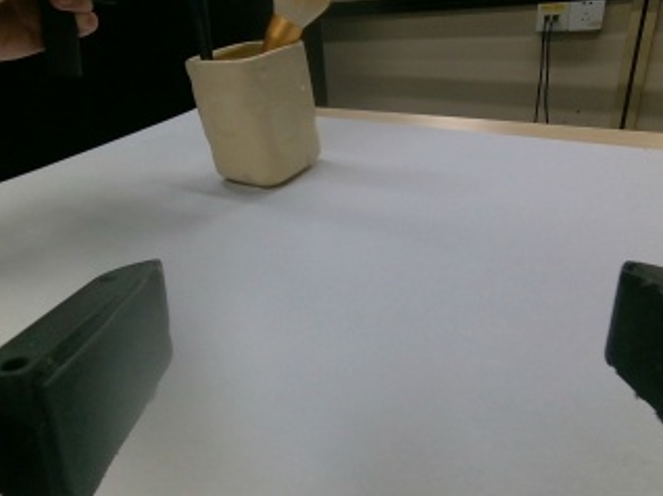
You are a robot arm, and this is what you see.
the cup grip opening: 99 millimeters
